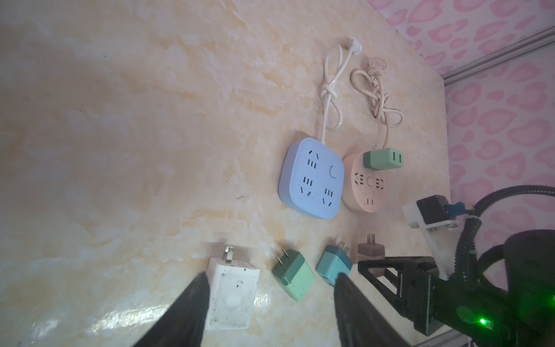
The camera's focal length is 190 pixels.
Sorting the square blue power strip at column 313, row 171 and the teal plug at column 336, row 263 by pixel row counted from the top, largest first, which ends up first in the list: the square blue power strip or the teal plug?
Answer:
the teal plug
From the camera's perspective, should a hand pushing the square blue power strip sideways away from the gripper start on its right or left side?
Answer:
left
If y grows downward from the top of the photo, does the square blue power strip have a smaller y than the teal plug?
Answer:
yes
